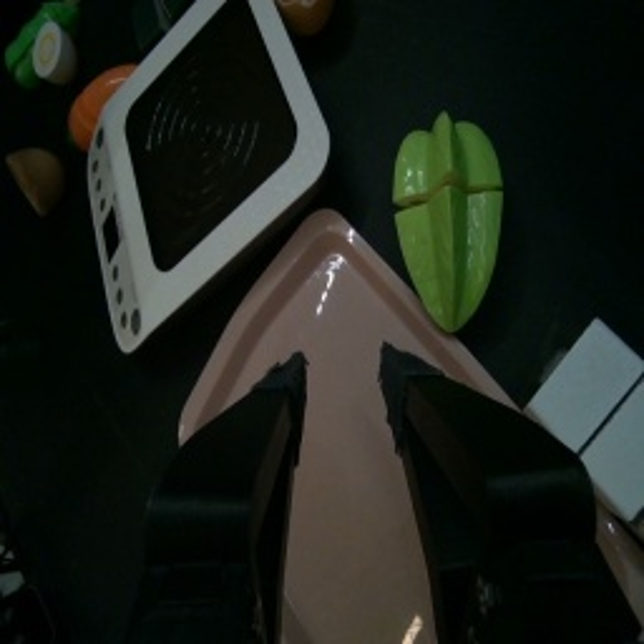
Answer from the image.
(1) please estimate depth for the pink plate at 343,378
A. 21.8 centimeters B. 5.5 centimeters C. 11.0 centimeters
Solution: A
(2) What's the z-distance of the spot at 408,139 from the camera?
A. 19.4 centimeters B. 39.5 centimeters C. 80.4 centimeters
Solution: A
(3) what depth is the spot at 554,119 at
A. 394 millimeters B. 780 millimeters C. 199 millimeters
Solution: C
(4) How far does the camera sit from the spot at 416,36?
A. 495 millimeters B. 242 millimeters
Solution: B
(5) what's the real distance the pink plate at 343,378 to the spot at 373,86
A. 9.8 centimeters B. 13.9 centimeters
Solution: B
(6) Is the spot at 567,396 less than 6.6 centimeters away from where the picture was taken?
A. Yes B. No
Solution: B
